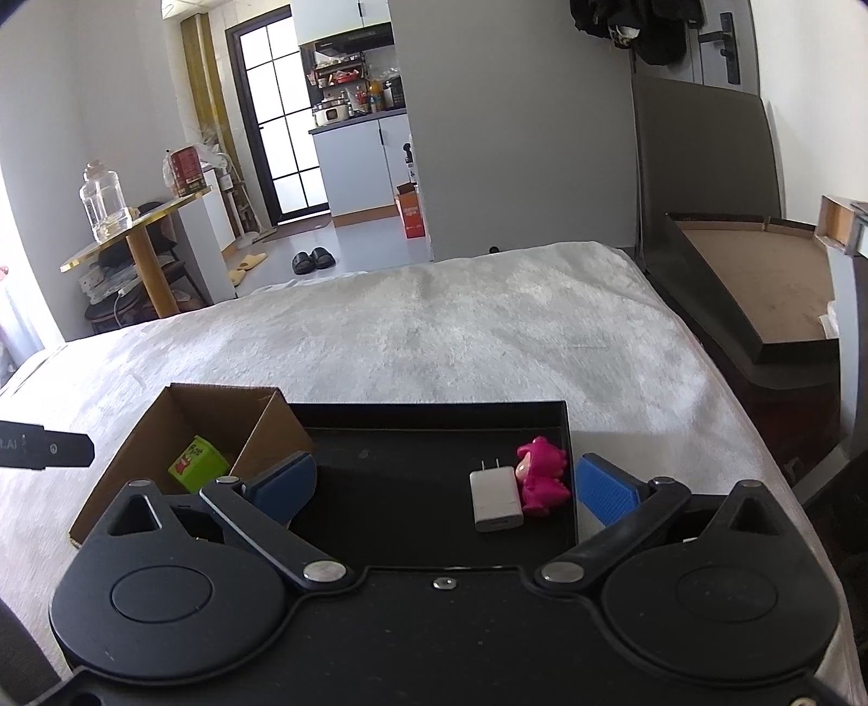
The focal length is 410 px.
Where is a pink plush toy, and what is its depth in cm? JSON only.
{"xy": [543, 461], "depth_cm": 29.8}
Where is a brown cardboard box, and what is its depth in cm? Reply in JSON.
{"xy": [239, 413], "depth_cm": 33.8}
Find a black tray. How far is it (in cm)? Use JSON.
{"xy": [390, 501], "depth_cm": 32.5}
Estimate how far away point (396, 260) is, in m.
2.030
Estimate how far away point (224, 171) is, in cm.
263.3
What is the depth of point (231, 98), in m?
2.492
